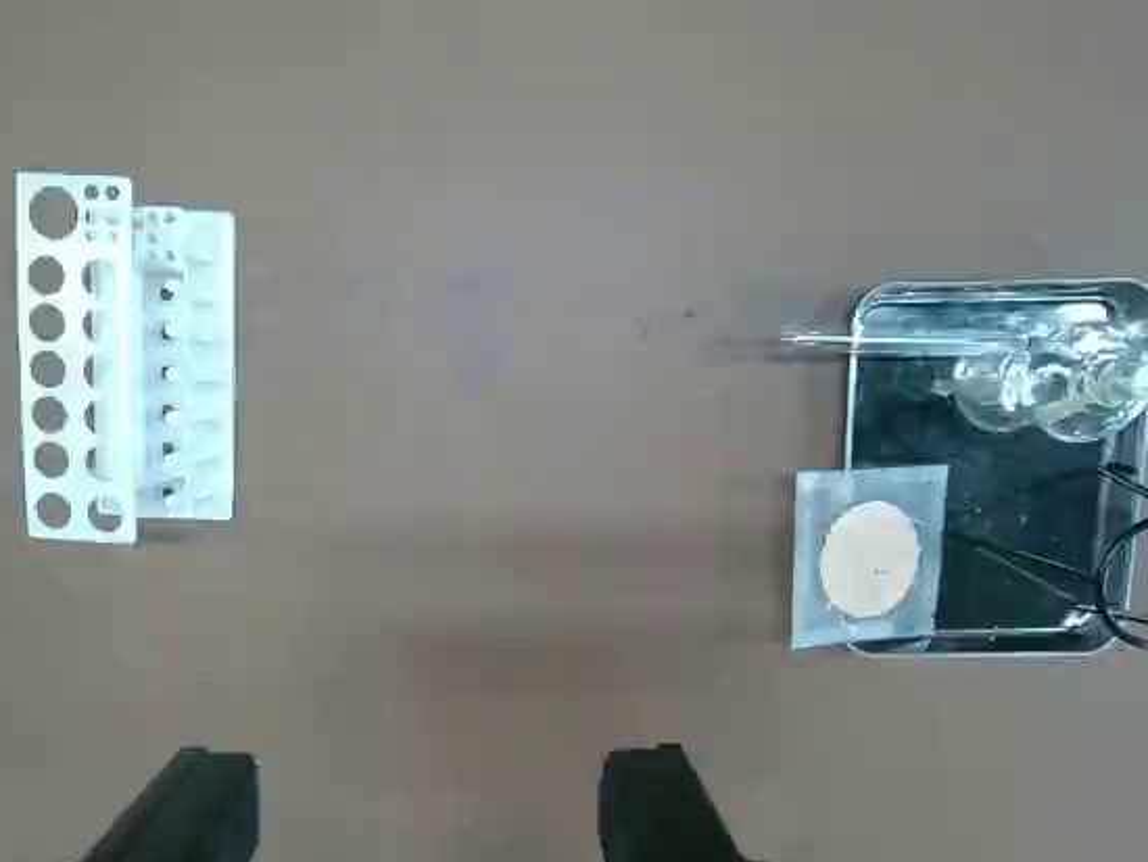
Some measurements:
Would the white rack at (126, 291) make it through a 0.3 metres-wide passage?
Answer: yep
